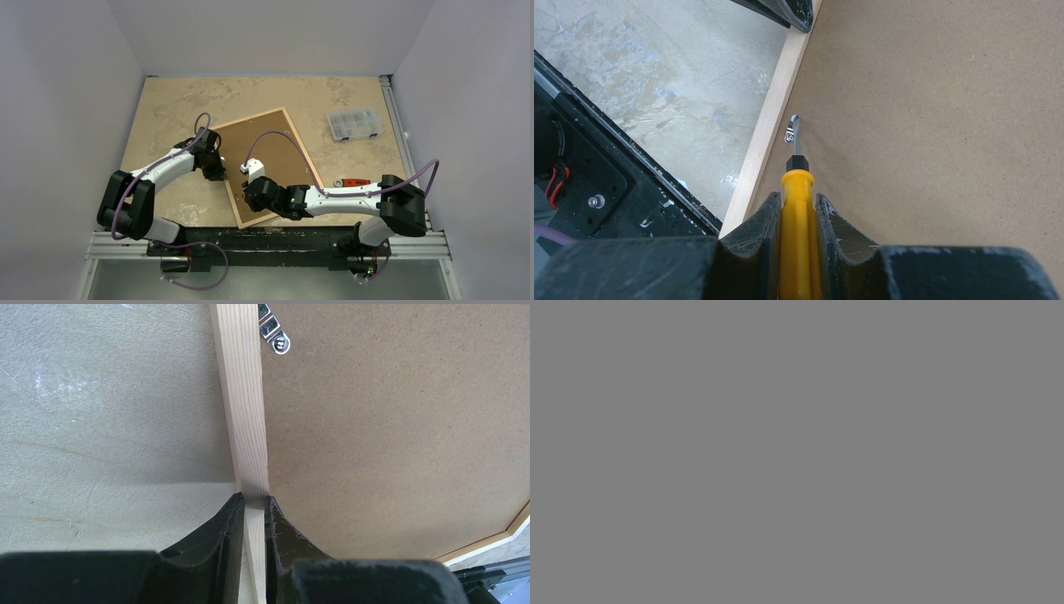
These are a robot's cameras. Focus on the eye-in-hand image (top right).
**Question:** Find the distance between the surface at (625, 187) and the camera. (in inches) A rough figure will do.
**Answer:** 10 in.

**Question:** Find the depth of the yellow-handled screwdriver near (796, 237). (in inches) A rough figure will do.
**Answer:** 5 in.

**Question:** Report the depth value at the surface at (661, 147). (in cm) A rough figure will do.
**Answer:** 25 cm.

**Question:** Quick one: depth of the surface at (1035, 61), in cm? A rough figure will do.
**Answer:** 19 cm.

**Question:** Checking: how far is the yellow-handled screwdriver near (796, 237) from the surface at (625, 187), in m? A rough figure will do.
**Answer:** 0.21 m.

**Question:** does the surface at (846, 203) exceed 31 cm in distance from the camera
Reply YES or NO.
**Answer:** NO.

